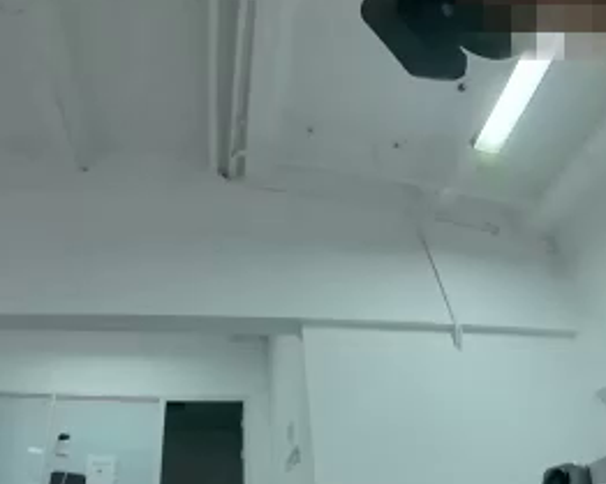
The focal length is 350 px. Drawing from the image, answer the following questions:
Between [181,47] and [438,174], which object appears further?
[438,174]

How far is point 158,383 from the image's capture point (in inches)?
149.90

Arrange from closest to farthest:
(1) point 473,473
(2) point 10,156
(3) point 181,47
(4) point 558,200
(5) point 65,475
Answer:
(5) point 65,475 < (1) point 473,473 < (3) point 181,47 < (2) point 10,156 < (4) point 558,200

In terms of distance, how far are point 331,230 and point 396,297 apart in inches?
30.09

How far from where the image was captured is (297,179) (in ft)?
10.44

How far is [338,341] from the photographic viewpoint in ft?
7.48

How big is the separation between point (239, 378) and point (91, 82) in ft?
11.46

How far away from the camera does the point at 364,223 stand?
10.008 ft

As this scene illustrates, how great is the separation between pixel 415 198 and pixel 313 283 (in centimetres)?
148.6

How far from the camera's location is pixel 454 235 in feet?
10.54

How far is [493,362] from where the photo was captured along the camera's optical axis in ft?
7.88

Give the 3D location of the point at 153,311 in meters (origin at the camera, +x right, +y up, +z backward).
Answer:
(-0.970, -0.416, -2.131)

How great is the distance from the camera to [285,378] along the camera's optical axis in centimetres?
291.8

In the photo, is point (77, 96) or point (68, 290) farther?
point (77, 96)

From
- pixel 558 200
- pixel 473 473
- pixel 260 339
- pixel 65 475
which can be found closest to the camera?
pixel 65 475

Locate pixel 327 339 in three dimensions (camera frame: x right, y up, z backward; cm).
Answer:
(16.7, -64.1, -227.3)

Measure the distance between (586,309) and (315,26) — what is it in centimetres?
339.2

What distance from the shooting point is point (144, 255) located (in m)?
2.43

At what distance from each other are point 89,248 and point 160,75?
1452 millimetres

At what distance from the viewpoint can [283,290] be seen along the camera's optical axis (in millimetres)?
2419

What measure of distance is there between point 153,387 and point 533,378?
158.07 inches

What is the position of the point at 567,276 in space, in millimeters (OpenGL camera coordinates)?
(2767, -206, -3231)

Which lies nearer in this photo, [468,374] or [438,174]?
[468,374]
